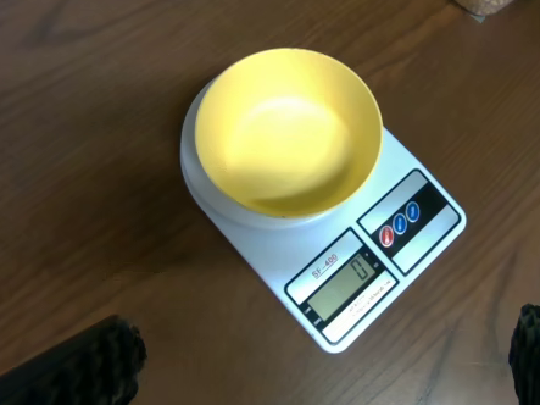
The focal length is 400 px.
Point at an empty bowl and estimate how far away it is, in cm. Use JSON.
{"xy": [289, 128], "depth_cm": 29.8}
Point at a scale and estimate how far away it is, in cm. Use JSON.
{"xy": [404, 238], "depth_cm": 30.4}
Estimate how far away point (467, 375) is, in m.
0.293
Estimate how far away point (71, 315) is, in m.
0.285
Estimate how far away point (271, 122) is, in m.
0.297
